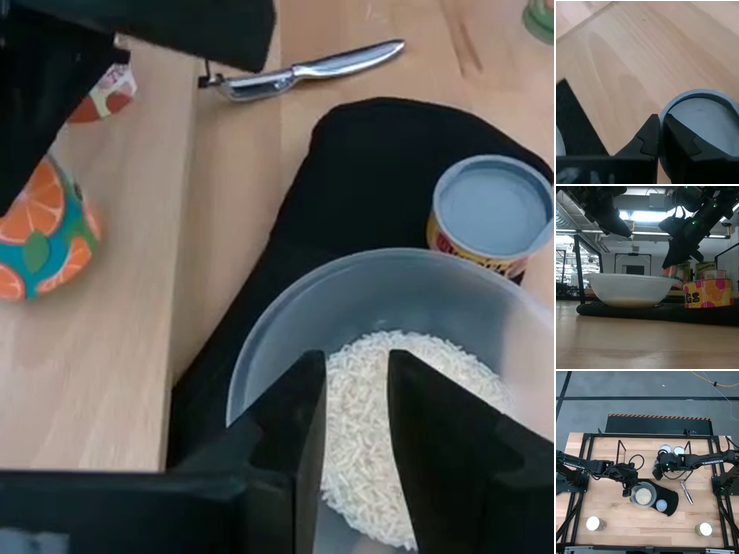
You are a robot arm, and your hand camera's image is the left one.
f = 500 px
is it lined up with the similar can at column 493, row 216 within 0.05m or not
=> no
Compute the depth of the similar can at column 493, row 216 in camera coordinates. Give it in m.
=> 0.268m
